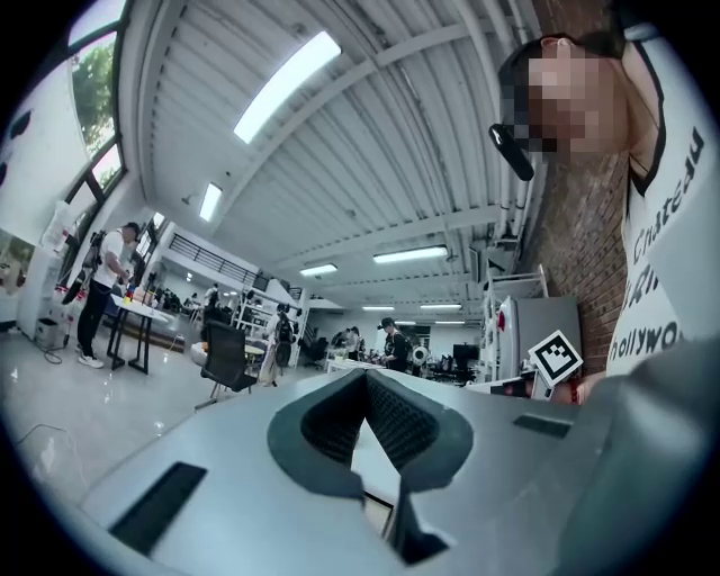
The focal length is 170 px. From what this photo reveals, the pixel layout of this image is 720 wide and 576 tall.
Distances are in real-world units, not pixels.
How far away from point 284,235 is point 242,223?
0.985 meters

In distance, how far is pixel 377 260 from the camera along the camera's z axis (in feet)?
9.775

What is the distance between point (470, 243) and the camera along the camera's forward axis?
8.652ft

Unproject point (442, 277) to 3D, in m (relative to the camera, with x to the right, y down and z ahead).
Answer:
(1.985, -0.197, 3.963)

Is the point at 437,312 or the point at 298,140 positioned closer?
the point at 298,140

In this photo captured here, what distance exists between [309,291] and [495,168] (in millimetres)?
5359

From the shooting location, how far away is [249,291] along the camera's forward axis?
380.5 cm

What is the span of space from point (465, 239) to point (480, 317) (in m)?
3.544

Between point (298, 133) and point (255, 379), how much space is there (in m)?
2.743

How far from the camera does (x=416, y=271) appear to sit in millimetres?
4025

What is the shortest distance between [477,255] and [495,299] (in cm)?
114.6

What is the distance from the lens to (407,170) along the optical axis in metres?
1.701

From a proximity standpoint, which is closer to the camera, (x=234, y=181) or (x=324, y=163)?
(x=324, y=163)

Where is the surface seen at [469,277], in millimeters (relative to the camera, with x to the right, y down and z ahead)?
(2540, -189, 3633)

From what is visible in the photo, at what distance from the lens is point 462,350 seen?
5.079 metres

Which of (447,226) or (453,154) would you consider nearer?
(453,154)

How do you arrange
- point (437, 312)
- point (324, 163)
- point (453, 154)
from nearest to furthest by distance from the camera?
point (453, 154) < point (324, 163) < point (437, 312)

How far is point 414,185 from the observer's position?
1.871 m

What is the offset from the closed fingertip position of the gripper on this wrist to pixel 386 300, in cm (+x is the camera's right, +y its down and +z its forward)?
(83.8, 49.2, 575.0)

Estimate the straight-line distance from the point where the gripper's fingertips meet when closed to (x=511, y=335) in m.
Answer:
1.425

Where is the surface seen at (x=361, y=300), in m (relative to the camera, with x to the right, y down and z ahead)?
(-0.016, 0.536, 5.782)

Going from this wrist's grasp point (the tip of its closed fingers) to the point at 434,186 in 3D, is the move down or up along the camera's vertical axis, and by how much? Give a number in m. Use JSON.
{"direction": "up", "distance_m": 1.267}

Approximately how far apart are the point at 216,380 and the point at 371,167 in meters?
2.809

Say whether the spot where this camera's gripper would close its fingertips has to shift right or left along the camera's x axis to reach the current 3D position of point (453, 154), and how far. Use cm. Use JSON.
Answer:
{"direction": "right", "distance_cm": 95.4}

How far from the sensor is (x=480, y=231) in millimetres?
2306

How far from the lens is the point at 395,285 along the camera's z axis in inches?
188.78

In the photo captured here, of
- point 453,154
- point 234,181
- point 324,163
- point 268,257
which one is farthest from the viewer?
point 268,257
